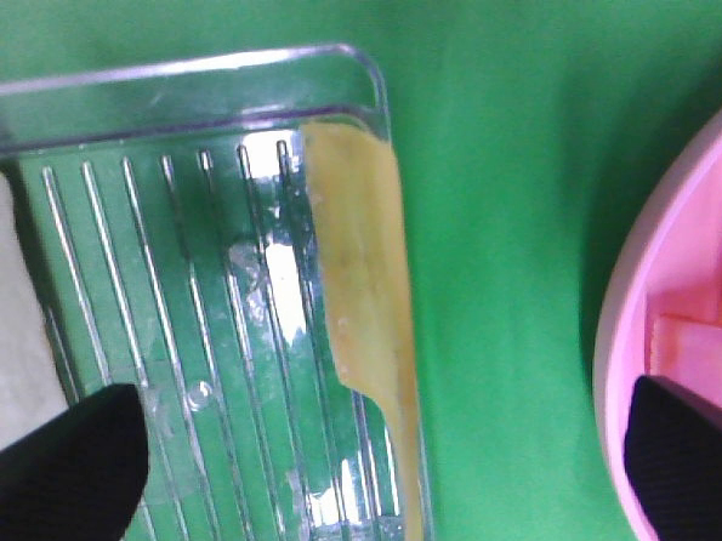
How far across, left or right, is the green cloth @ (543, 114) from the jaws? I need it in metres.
For the green cloth @ (543, 114): 0.047 metres to the right.

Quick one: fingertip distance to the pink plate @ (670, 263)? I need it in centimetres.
Estimated at 11.2 centimetres.

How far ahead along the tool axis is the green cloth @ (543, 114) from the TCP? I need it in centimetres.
7.9 centimetres.

